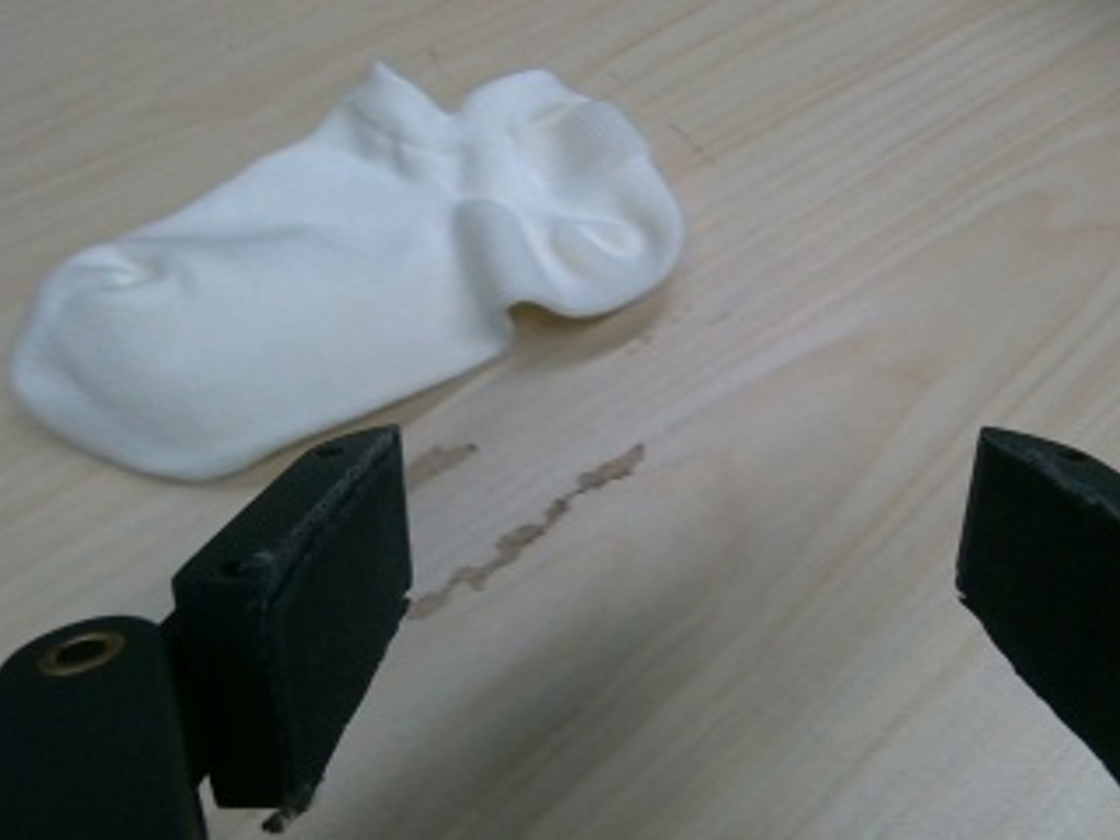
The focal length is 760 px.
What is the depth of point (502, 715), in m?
0.139
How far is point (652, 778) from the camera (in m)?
0.136
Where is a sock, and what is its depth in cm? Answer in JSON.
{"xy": [351, 264], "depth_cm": 16.7}
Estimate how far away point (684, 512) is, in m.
0.159
